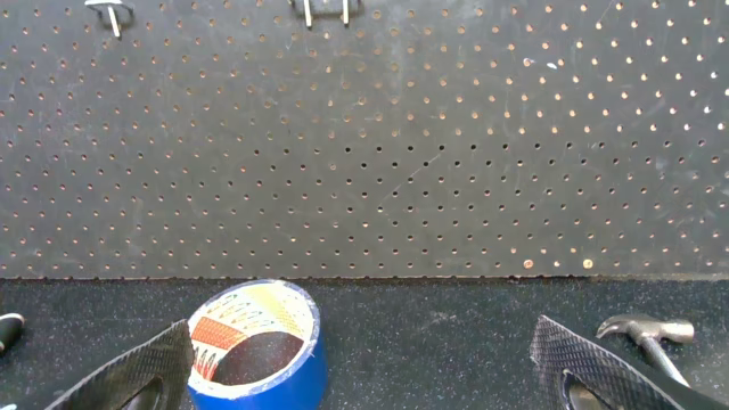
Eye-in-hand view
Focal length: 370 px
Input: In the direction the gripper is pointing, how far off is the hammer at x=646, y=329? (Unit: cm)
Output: 12.0
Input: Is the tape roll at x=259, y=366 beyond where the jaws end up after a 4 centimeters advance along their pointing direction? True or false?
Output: True
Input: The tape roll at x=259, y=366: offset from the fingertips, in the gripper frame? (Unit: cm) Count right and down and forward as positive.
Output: -7.5, 14.7, 10.3
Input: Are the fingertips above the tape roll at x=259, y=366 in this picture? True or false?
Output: True
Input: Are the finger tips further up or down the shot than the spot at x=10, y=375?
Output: Up
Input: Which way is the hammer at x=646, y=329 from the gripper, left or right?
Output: right
